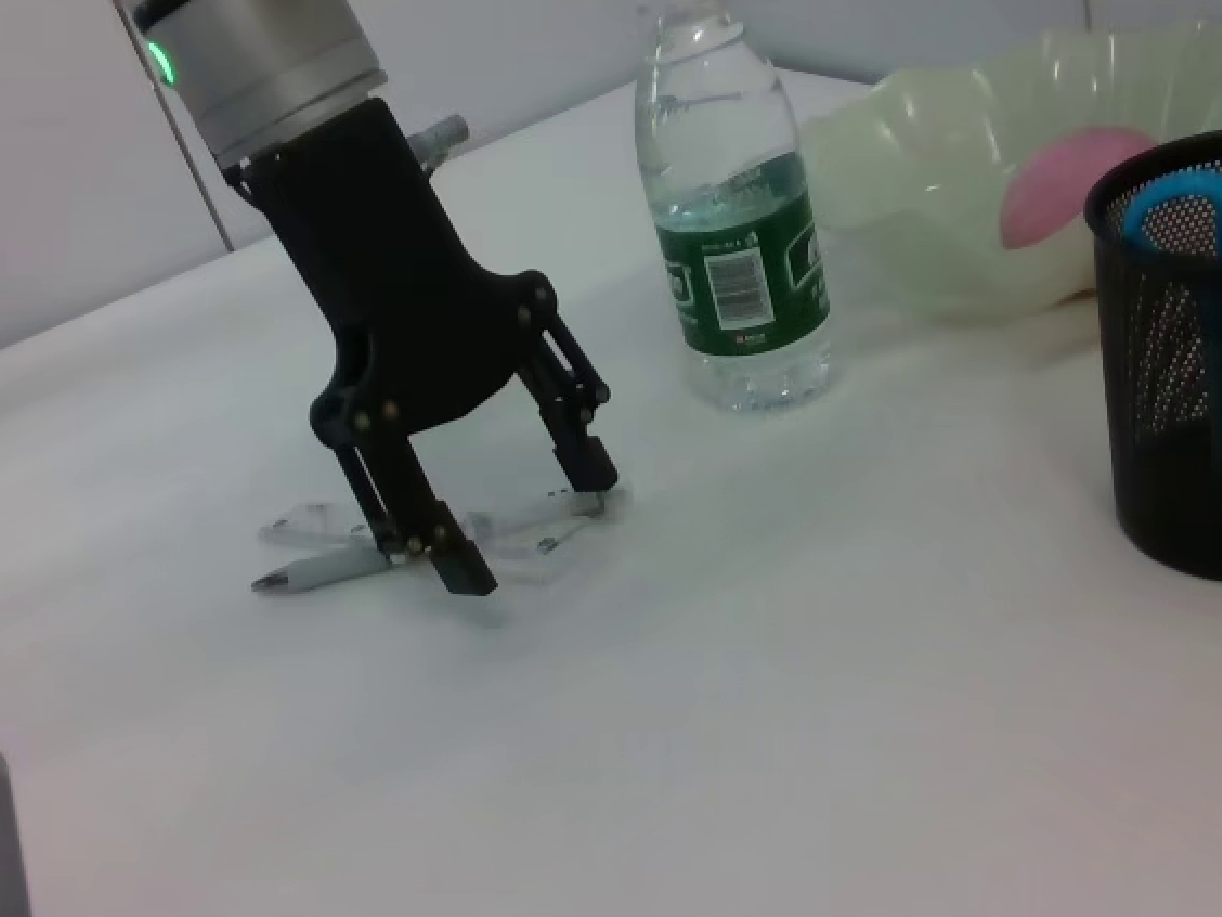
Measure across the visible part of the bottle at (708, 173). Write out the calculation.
Actual size ≈ 5.8 cm
Edge pixels: (643, 186), (799, 157)
Apparent size = √((799 − 643)² + (186 − 157)²) = 159 px
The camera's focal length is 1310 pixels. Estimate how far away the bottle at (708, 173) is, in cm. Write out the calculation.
Depth = focal length × actual size / apparent size = 1310 × 5.8 / 159 = 47.8 cm
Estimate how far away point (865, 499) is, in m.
0.454
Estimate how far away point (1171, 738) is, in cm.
33.3
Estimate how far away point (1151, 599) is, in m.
0.377
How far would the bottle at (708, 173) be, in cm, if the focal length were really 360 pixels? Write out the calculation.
Depth = focal length × actual size / apparent size = 360 × 5.8 / 159 = 13.1 cm
